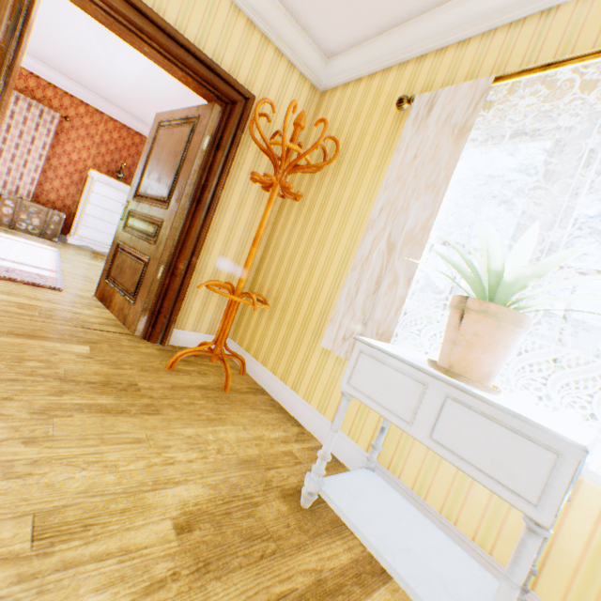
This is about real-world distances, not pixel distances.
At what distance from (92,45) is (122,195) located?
8.77 feet

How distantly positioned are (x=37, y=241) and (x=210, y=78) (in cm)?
527

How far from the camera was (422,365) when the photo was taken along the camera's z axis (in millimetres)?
1150

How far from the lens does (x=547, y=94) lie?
1617mm

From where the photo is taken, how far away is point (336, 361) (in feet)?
7.26

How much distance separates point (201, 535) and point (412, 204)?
2.00 meters

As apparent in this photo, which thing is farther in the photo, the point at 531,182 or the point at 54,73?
the point at 531,182

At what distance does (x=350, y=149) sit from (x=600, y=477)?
2605 mm

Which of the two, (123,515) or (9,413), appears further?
(9,413)

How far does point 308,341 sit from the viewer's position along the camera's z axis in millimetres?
2465

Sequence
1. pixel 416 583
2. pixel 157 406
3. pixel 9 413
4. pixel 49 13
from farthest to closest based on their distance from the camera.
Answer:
pixel 49 13 > pixel 157 406 > pixel 9 413 > pixel 416 583

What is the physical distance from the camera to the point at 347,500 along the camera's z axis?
134 centimetres

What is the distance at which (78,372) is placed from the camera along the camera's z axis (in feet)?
6.12

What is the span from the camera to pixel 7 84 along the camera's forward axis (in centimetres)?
188

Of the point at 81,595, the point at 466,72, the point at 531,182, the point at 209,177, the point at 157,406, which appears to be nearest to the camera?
the point at 81,595

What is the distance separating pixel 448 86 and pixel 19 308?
368 cm

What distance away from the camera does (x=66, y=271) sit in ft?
13.8

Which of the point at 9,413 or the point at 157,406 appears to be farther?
the point at 157,406

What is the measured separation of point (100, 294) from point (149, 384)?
2.04 metres

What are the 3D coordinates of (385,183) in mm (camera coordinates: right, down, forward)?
(602, -828, 2127)

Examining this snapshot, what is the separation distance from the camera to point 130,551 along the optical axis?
969mm

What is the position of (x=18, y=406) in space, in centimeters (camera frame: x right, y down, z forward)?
(-132, 49, 141)

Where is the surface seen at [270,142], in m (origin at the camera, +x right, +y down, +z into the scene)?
(-0.24, -1.26, 2.40)
